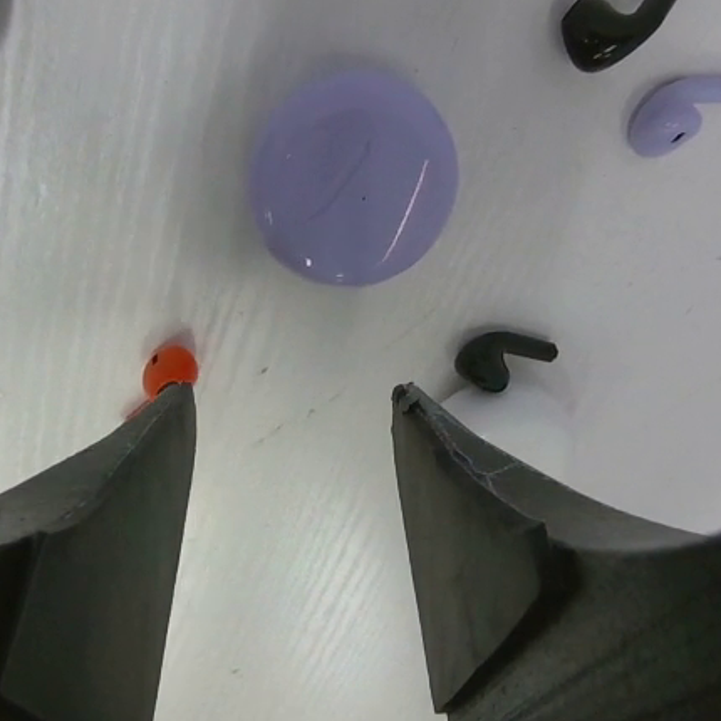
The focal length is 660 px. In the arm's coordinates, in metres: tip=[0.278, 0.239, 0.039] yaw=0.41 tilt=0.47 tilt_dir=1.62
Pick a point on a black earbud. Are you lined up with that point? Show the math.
Black earbud: at (601, 36)
Spot straight below the gripper: (273, 337)
Error right in the image ≈ 0.074 m
Error up in the image ≈ 0.075 m
Image right, in the arm's axes = (cos(yaw), sin(yaw)) = (cos(0.41), sin(0.41)) = (0.917, 0.399)
Image up, in the arm's axes = (-sin(yaw), cos(yaw)) = (-0.399, 0.917)
Move = error right × image right + error up × image up = 0.074 × (0.917, 0.399) + 0.075 × (-0.399, 0.917) = (0.038, 0.098) m
Goal = tip + move = (0.278, 0.239) + (0.038, 0.098) = (0.316, 0.337) m
Length of the move = √(0.038² + 0.098²) = 0.105 m
Lined up (within 0.02 m)? 0.105 ≥ 0.02, so no
